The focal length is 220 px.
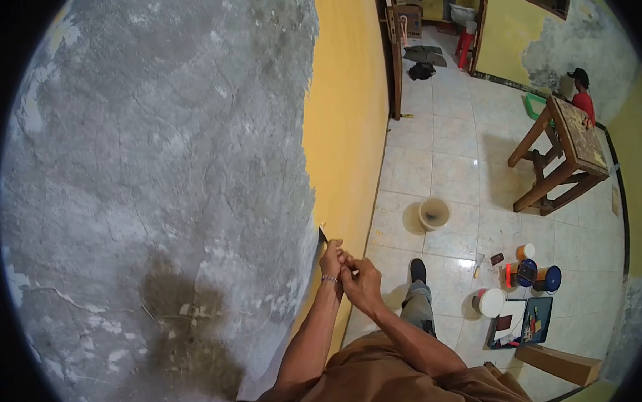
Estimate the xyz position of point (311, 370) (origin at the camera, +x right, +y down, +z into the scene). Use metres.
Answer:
(-0.024, 0.329, 0.333)

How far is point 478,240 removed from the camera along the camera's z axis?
4.092 feet

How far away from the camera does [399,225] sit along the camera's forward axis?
145.9 cm

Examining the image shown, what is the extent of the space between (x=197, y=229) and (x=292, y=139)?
0.229 meters

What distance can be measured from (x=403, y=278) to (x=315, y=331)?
3.652ft

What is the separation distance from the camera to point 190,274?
0.654 feet

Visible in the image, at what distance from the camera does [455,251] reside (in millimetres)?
1284

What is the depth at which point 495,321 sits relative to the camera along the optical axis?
0.948 m

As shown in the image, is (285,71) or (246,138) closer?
(246,138)

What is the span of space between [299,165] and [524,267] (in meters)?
1.473

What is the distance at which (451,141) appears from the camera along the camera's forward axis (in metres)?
1.545

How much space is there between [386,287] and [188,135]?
4.697ft

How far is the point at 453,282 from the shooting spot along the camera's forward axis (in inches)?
47.74

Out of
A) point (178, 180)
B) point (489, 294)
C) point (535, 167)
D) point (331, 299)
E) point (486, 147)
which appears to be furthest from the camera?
point (486, 147)

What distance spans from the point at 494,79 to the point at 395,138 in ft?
5.387

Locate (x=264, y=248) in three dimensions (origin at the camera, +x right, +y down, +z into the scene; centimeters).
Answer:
(-9.0, 7.5, 33.6)

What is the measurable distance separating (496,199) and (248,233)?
1775mm

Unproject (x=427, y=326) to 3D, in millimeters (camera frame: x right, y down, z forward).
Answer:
(332, 397, 550)

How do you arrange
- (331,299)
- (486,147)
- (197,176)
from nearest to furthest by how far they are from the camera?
1. (197,176)
2. (331,299)
3. (486,147)

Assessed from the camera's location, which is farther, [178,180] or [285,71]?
[285,71]

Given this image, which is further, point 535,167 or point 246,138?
point 535,167

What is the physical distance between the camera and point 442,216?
124.8 cm

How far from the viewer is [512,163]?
1.293 meters
